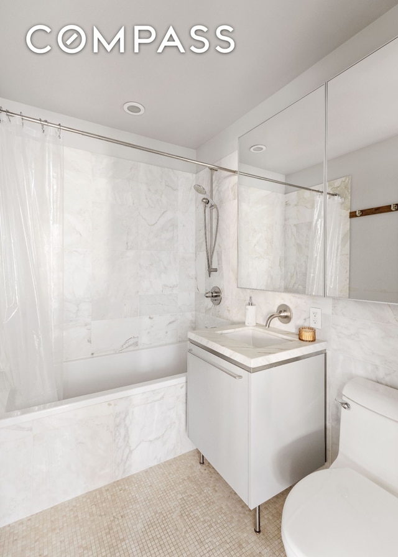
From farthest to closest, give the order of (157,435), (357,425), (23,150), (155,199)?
(155,199)
(157,435)
(23,150)
(357,425)

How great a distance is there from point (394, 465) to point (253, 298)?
1.18 metres

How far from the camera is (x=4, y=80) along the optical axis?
1.67 m

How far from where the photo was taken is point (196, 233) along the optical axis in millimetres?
2715

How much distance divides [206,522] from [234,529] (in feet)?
0.46

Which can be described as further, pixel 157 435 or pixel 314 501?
pixel 157 435

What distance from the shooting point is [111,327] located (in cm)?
229

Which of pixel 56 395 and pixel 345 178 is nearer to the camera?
pixel 345 178

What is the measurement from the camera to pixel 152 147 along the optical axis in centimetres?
245

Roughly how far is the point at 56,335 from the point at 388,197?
1789mm

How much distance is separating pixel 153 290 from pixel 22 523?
1.68m

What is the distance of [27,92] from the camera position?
1.79 m

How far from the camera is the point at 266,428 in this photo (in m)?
1.26

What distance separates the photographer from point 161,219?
2523 millimetres

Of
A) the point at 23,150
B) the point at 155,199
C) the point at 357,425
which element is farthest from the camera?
the point at 155,199

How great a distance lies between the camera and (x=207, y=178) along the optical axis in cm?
250

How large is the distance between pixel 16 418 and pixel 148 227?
1.68 meters

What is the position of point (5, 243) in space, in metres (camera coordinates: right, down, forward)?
(-1.01, -0.18, 1.39)

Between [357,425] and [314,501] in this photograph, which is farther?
[357,425]

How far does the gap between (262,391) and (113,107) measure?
7.01ft

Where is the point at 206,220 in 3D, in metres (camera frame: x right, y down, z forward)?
(0.07, -0.55, 2.54)

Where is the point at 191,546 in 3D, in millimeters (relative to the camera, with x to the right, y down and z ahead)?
(-36, 1245, 1233)

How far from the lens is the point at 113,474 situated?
5.19ft
